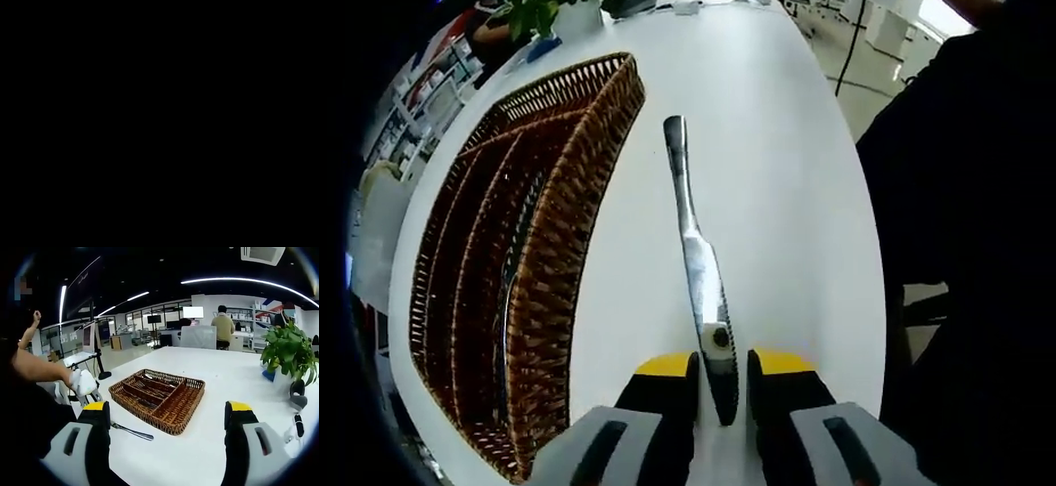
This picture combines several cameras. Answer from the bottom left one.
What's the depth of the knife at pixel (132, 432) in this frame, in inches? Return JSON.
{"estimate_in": 10.1}

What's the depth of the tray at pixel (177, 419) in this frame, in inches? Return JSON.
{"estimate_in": 11.7}

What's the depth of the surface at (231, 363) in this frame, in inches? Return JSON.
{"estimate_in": 26.2}

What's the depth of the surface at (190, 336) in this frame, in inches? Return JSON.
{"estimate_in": 48.5}

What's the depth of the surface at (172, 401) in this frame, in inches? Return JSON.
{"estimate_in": 14.8}

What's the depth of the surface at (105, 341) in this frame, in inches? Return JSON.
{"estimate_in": 226.6}

